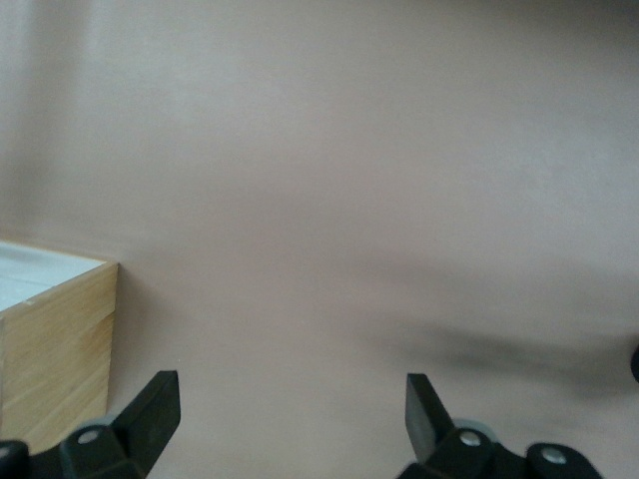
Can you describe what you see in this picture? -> Two black gripper fingers reach in from the bottom over a plain pale surface, with part of a light wooden box with a white top or interior at the left and a small bit of a dark object at the right edge.
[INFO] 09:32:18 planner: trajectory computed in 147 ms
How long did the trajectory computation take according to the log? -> 147 ms
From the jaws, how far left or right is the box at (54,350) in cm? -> left 29.3 centimetres
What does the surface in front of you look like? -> It is a plain, pale pinkish-beige surface with some soft shadows on it.
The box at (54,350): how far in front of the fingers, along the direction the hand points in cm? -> around 26.7 centimetres
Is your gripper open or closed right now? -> My gripper is open, with a wide gap between its fingers.
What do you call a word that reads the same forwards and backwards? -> A palindrome
